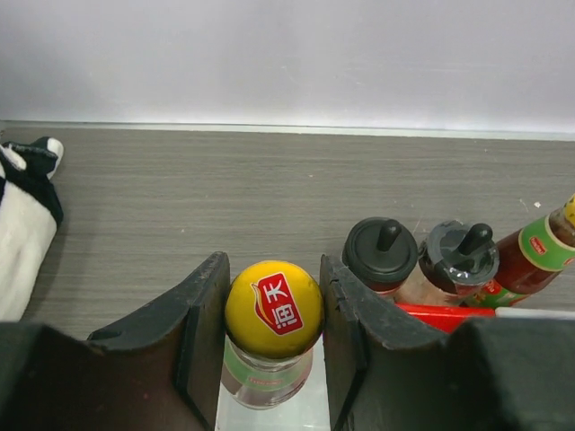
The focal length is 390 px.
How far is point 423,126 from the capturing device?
558 mm

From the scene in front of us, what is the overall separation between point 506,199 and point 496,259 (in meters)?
0.20

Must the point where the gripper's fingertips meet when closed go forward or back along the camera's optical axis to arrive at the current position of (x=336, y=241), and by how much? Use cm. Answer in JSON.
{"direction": "forward", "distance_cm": 30.5}

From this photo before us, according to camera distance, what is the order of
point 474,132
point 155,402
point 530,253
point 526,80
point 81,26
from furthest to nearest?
point 474,132 > point 526,80 > point 81,26 > point 530,253 > point 155,402

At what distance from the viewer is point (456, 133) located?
0.54m

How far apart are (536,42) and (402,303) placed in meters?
0.34

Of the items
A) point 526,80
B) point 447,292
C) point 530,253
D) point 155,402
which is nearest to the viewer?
point 155,402

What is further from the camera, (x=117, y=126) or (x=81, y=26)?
(x=117, y=126)

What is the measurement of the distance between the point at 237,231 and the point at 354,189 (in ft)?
0.51

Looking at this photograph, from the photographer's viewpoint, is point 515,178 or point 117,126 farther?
point 117,126

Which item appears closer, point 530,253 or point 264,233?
point 530,253

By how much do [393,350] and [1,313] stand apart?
40.1cm

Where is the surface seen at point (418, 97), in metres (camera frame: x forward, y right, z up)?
(0.515, 0.172, 0.156)

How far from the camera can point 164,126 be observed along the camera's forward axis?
0.55 m

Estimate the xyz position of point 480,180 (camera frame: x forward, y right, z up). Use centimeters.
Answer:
(50.4, 24.8, 4.6)

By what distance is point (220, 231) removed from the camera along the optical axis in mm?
457

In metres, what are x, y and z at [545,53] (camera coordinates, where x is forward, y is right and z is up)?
(0.456, 0.302, 0.189)

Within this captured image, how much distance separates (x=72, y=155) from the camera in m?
0.51

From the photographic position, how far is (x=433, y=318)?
33.4 cm

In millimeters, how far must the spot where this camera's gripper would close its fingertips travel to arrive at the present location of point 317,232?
313

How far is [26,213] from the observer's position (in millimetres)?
362

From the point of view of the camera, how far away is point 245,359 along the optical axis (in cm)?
13.0

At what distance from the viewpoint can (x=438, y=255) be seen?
32.8cm

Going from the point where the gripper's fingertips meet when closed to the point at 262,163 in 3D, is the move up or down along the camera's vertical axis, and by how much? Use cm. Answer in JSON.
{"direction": "up", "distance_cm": 8.6}

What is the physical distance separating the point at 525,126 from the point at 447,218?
0.696 feet

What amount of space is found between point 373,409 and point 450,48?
48.2 cm

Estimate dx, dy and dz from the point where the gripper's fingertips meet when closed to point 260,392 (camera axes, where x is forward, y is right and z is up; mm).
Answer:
(7, -5, -53)
